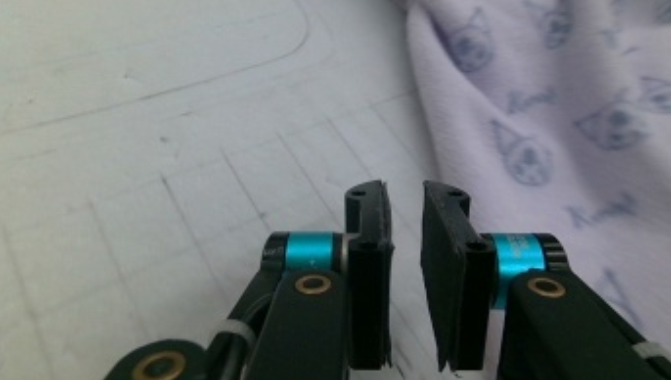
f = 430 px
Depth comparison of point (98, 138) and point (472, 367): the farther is point (98, 138).
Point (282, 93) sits 6.2 inches from the camera.
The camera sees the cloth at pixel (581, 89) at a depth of 6.6 inches.
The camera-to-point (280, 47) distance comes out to 6.7 inches.
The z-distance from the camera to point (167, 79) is 5.9 inches.
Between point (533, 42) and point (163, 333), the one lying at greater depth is point (533, 42).
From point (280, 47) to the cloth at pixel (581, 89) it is 4.9 inches.
